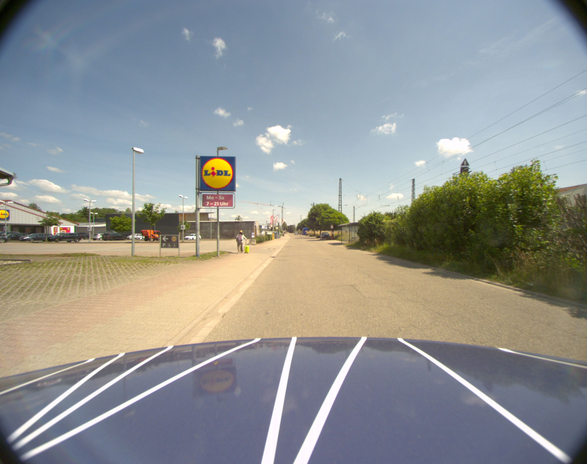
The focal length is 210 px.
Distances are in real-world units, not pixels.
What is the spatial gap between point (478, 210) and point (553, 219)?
1825 mm

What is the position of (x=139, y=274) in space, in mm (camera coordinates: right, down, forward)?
(-5683, 1471, 7551)

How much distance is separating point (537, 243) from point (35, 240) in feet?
187

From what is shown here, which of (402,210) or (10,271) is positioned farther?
(402,210)

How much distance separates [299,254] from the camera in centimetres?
1510

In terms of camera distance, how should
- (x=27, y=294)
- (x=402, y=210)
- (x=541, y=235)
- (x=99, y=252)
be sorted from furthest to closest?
(x=99, y=252) → (x=402, y=210) → (x=541, y=235) → (x=27, y=294)

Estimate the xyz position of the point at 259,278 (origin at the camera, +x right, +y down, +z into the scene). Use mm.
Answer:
(-1295, 1643, 7651)

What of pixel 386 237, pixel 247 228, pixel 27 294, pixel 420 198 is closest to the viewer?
pixel 27 294

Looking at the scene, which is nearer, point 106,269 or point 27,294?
point 27,294

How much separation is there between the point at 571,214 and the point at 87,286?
43.0ft

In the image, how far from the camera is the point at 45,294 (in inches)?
201

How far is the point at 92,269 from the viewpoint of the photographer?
8049 millimetres

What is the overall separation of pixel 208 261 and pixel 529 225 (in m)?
12.8

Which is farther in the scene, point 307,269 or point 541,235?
point 307,269

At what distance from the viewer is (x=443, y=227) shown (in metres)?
8.58

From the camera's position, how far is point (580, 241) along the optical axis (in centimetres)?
501

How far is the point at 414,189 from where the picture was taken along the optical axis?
145 ft

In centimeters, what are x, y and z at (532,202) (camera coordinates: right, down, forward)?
(681, -90, 592)

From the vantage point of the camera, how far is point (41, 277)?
664 cm

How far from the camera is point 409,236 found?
11.2 meters

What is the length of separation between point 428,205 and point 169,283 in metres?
11.3

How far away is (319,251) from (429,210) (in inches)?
374

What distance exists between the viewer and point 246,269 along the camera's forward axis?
9.31 metres
